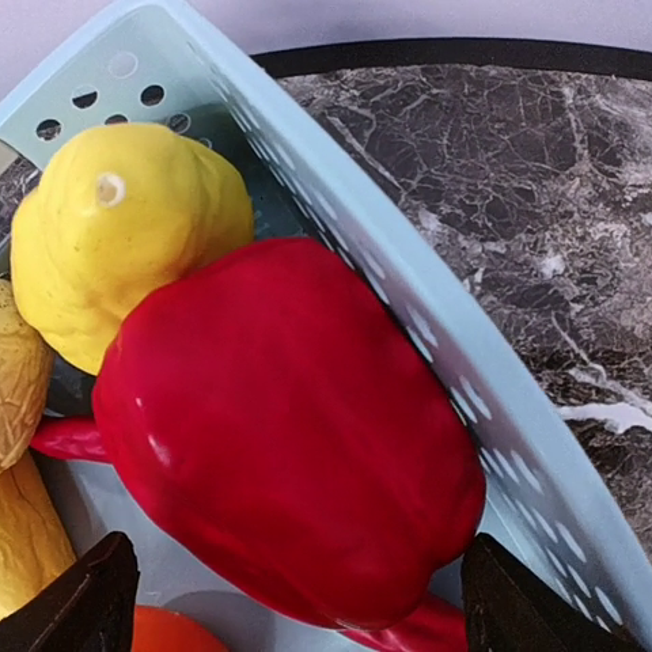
(1) Does the blue basket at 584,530 sit on the left-hand side of the gripper in this picture? Format: JSON
Solution: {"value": false}
(2) What lateral and vertical jog brings the TCP onto the line toward the lemon-like yellow fruit at 135,207 (inches)? Format: JSON Positive means left and up.
Solution: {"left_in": 1.3, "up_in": 2.8}
(3) Looking at the wrist camera feed, what's the up/down separation between the blue basket and the gripper's pointing line (inches)? Format: JSON Count up as positive.
Solution: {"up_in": 1.5}
(4) up or down in the cam view to aim at the red pepper at 276,424
Format: JSON
Solution: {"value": "up"}
